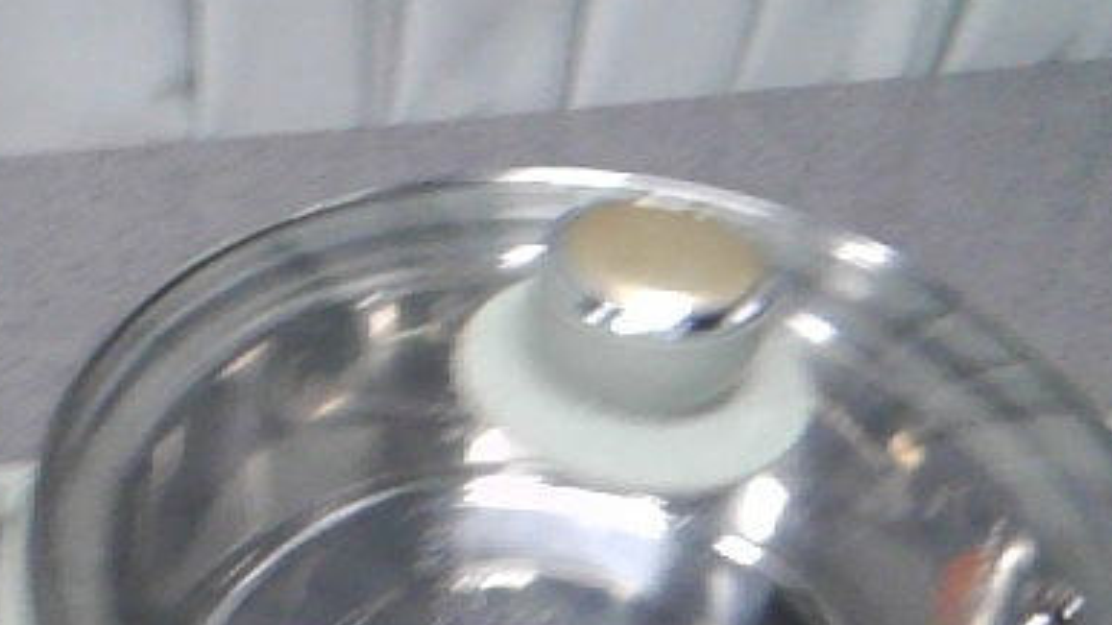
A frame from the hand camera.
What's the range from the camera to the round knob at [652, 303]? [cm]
25.7 centimetres.
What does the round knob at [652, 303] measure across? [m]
0.041 metres.
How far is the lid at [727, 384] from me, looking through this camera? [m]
0.270 metres.
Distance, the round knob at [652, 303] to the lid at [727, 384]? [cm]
2.5 centimetres.
